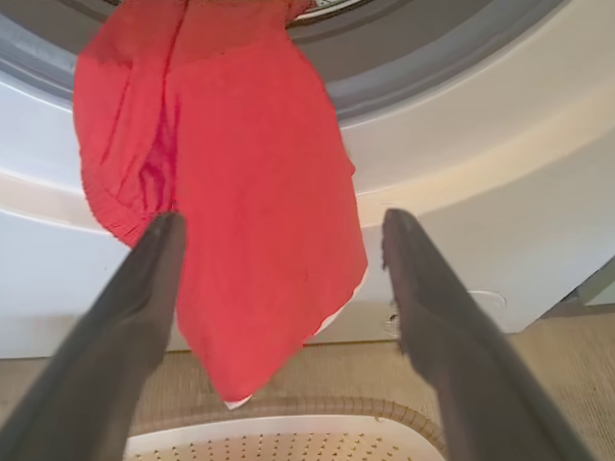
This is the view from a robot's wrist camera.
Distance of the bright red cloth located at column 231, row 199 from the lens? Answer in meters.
The camera is 0.256 m from the bright red cloth located at column 231, row 199.

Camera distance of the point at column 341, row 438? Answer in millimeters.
Estimated at 400 mm.

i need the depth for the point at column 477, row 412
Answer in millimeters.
Approximately 69 mm.

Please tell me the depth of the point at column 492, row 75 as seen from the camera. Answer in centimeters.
I'd estimate 25.4 cm.

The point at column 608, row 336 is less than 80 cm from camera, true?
yes

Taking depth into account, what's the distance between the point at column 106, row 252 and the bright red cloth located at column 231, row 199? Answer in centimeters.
It comes to 12.1 cm.

